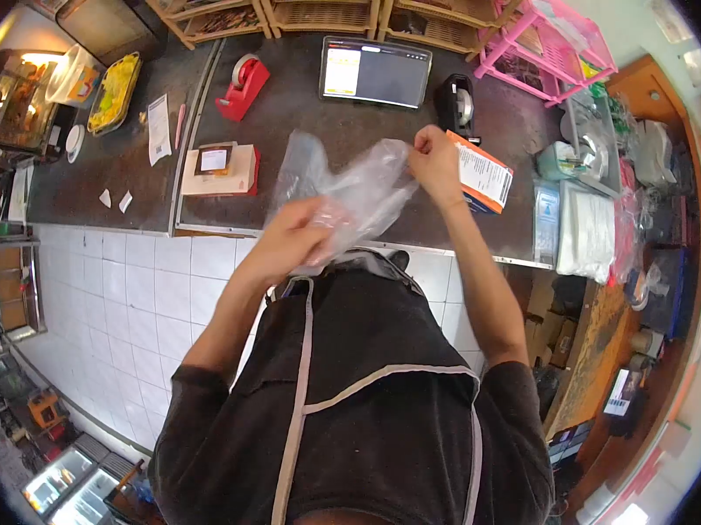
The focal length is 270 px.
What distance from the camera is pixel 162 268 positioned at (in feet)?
4.57

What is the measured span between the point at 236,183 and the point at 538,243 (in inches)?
31.17

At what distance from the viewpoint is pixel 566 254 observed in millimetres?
601

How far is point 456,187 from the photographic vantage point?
13.04 inches

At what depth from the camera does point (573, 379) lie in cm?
70.2

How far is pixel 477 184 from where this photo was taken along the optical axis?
1.554ft

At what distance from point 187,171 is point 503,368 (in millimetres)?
720

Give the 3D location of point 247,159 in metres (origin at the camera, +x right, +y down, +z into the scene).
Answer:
(-0.221, -0.221, 0.519)

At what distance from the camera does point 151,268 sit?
4.540 ft

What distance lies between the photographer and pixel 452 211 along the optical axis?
0.33m

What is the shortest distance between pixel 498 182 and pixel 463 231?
0.828 feet

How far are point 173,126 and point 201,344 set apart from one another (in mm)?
628

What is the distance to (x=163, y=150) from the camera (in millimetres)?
558

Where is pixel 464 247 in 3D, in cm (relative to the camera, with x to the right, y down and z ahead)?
(14.9, -1.9, 32.9)

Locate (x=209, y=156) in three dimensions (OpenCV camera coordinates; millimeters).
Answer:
(-292, -220, 472)

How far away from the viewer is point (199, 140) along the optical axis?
0.57m
